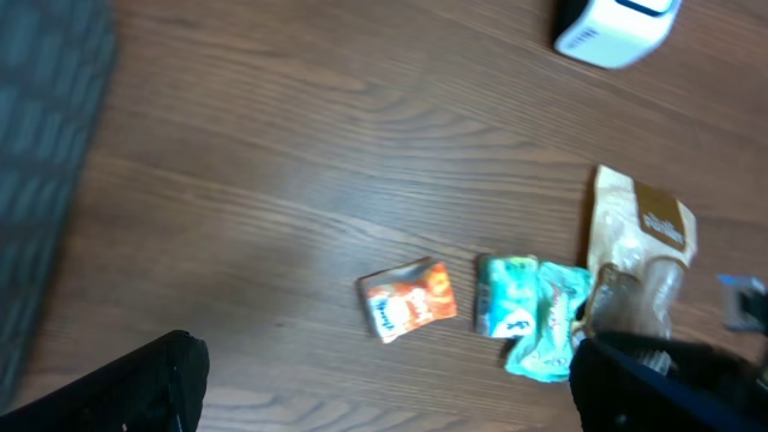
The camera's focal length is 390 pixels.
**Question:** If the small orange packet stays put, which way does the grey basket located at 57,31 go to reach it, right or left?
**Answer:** right

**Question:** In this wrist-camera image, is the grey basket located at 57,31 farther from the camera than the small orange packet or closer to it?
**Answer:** closer

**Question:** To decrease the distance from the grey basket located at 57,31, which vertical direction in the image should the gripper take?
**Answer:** up

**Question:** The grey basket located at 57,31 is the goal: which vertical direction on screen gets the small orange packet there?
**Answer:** up

